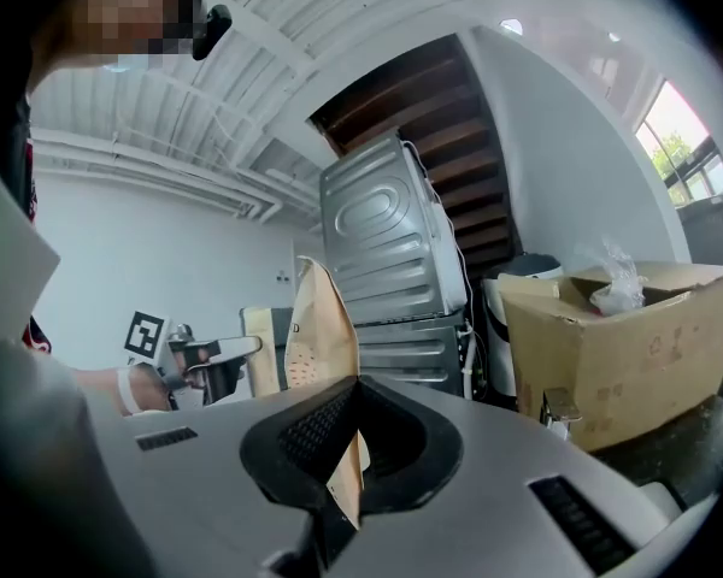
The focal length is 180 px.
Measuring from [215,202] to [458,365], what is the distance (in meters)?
2.373

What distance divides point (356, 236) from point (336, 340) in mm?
662

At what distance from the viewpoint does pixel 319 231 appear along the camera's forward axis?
2681mm

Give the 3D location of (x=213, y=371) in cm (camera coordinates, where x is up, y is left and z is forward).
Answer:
(-12.4, 22.0, 21.6)

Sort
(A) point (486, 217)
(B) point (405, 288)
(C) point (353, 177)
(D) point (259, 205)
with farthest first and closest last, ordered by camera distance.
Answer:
(D) point (259, 205), (A) point (486, 217), (C) point (353, 177), (B) point (405, 288)

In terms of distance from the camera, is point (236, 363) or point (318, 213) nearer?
point (236, 363)

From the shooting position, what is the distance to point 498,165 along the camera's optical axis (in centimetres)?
111.7

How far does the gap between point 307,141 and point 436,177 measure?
3.710 feet

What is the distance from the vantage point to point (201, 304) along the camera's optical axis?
1.385 metres

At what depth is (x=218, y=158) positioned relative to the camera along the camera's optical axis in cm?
128.7

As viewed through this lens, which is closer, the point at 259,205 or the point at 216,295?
the point at 216,295

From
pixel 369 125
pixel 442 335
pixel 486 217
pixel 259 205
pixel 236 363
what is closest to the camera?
pixel 236 363

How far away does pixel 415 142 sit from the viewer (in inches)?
47.83

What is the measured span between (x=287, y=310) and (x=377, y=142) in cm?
179.4

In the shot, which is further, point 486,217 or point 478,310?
point 486,217

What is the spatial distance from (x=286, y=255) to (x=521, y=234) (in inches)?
108.72

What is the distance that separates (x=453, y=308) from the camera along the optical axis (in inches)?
21.87

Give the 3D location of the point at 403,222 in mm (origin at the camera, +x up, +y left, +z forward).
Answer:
(241, -150, 622)

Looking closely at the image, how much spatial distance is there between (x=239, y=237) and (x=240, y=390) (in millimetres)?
1595

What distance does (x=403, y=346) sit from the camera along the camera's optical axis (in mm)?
602

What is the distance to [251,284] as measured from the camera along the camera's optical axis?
181.7 centimetres

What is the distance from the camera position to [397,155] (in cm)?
63.9

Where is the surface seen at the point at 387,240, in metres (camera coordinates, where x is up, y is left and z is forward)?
(0.180, -0.095, 0.652)
